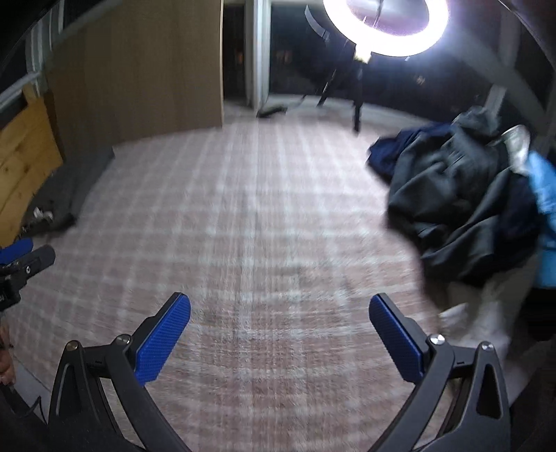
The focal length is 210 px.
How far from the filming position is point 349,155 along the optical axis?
0.356 m

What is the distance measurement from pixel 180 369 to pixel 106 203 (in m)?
0.300

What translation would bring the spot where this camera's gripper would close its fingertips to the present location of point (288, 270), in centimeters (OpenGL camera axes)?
(0.9, -0.3, -8.6)

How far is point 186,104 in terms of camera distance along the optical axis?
377 mm

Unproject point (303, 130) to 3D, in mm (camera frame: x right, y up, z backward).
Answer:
(51, 212, -411)

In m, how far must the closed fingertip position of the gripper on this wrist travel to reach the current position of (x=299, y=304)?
0.074

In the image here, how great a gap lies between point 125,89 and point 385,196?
0.586m

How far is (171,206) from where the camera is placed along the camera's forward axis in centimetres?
27.2

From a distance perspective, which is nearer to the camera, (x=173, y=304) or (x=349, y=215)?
(x=173, y=304)

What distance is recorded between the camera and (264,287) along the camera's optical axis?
0.203 meters

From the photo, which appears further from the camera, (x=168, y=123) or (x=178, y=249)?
(x=168, y=123)

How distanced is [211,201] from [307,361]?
0.223 metres

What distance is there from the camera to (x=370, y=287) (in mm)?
204

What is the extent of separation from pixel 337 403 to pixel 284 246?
0.170m

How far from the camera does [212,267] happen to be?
216 mm

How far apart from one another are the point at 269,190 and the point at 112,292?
0.246m

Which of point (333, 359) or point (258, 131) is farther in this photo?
point (258, 131)

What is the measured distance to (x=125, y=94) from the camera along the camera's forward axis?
1.053 feet

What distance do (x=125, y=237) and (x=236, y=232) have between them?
15.9 centimetres

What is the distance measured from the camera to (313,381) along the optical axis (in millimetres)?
148

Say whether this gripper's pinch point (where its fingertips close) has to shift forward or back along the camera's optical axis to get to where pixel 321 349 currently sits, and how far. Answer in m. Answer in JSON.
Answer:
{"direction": "forward", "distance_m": 0.037}

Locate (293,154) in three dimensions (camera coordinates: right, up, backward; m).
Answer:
(0.025, 0.131, -0.346)

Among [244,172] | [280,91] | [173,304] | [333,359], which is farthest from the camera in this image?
[280,91]

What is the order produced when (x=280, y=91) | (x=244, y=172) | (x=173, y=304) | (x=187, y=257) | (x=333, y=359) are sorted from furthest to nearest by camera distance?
(x=280, y=91)
(x=244, y=172)
(x=187, y=257)
(x=333, y=359)
(x=173, y=304)

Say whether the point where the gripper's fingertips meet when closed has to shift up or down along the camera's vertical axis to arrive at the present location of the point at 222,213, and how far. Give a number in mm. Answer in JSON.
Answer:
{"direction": "up", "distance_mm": 60}

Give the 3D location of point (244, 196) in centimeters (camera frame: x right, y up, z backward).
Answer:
(-4.6, 4.7, -28.1)

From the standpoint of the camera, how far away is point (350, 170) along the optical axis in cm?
32.5
